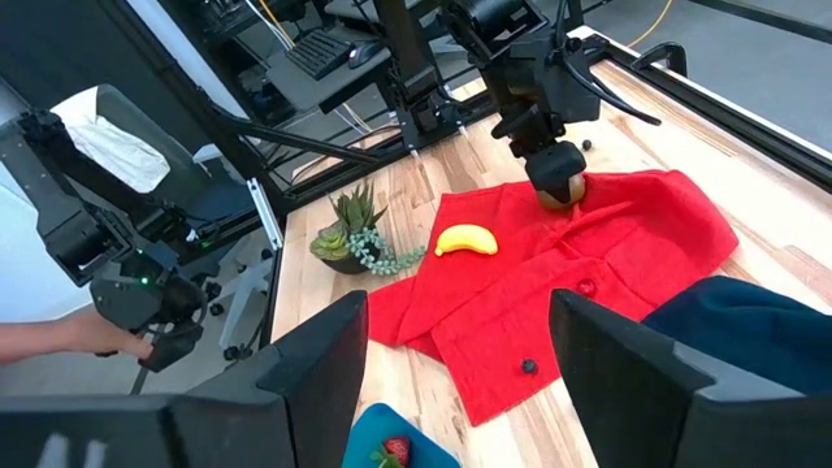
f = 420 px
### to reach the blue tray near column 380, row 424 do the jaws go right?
no

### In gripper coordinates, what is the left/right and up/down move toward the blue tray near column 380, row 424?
left 0.057 m, down 0.277 m

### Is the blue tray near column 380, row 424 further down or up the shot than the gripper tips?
down

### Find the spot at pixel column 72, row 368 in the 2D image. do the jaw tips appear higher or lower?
higher

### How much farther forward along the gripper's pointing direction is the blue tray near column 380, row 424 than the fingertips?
0.237 m

